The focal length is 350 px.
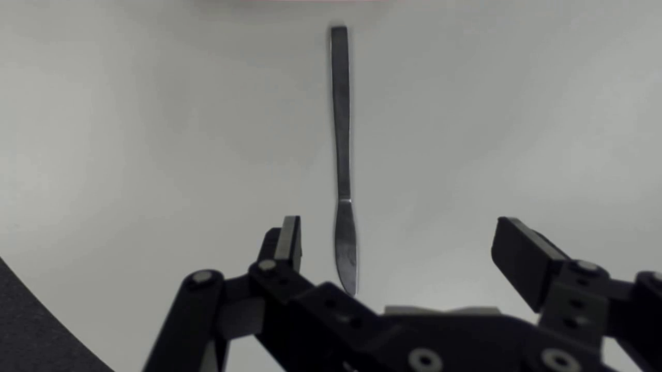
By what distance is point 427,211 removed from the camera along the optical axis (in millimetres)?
259

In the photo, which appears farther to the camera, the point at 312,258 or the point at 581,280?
the point at 312,258

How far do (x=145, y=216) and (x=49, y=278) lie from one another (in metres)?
0.119

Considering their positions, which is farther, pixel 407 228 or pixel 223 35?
pixel 407 228

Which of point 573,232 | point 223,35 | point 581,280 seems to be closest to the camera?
point 581,280

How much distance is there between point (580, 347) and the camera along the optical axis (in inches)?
2.83

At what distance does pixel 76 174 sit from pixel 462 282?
306mm

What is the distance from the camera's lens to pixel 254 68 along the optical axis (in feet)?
0.722

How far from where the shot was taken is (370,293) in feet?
0.973

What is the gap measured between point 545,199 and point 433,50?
13.4 centimetres

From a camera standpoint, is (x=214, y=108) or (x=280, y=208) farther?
(x=280, y=208)

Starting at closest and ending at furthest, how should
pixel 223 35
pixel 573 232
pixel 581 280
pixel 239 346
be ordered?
pixel 581 280
pixel 223 35
pixel 573 232
pixel 239 346

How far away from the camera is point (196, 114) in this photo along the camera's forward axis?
0.234 metres

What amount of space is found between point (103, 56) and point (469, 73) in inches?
8.92

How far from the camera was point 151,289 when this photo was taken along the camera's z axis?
305mm

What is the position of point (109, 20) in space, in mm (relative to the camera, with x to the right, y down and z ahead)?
(-129, -99, 212)

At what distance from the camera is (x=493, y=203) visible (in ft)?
0.832

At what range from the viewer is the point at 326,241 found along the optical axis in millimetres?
274

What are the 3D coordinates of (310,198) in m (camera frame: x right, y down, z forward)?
(-0.011, 0.009, 0.258)

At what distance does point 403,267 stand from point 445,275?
0.111ft

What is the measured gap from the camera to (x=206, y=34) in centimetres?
21.3

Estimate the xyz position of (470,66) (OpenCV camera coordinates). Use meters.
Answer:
(0.088, -0.072, 0.214)
